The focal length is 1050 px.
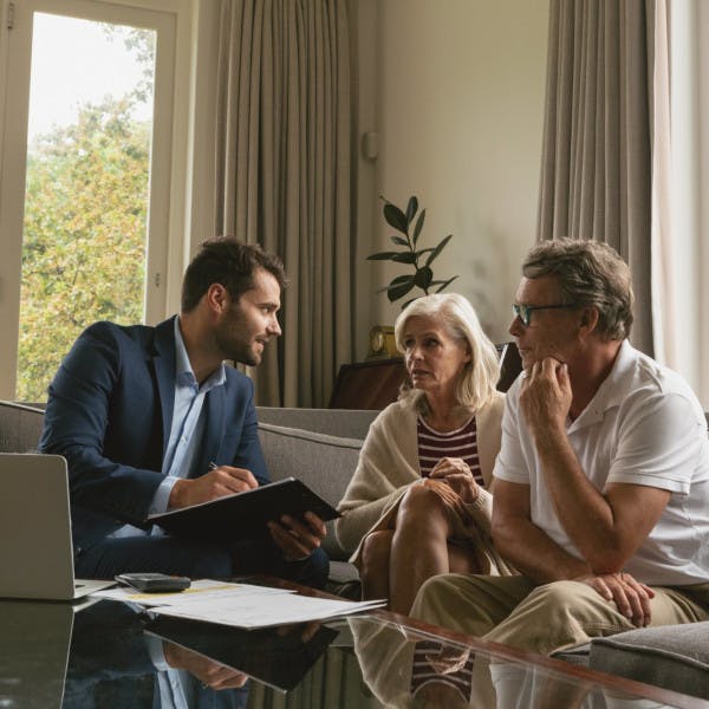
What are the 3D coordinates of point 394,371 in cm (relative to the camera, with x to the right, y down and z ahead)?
(16, 7, 430)

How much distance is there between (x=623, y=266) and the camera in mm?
1944

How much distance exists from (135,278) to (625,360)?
11.8ft

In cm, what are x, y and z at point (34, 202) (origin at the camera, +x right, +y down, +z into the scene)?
(-150, -71, 490)

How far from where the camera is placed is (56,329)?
489 cm

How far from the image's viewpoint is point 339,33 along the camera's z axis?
17.1 feet

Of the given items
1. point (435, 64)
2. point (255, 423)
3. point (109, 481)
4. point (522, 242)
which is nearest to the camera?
point (109, 481)

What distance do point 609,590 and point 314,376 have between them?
3491mm

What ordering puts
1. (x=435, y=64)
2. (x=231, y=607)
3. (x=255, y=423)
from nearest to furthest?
(x=231, y=607), (x=255, y=423), (x=435, y=64)

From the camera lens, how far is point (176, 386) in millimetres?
2451

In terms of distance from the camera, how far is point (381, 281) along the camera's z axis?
5227 millimetres

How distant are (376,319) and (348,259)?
0.33 m

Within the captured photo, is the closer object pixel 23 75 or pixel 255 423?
pixel 255 423

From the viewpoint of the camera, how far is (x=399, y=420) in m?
2.66

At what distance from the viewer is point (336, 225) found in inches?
203

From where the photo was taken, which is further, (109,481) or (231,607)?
(109,481)

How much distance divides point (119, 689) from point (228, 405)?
1.58 metres

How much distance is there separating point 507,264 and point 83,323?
2087 mm

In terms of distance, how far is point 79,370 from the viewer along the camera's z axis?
7.54ft

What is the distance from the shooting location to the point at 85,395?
227cm

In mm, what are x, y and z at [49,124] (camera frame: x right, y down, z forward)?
(-1448, -1089, 4965)

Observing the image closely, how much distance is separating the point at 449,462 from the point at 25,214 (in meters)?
3.21
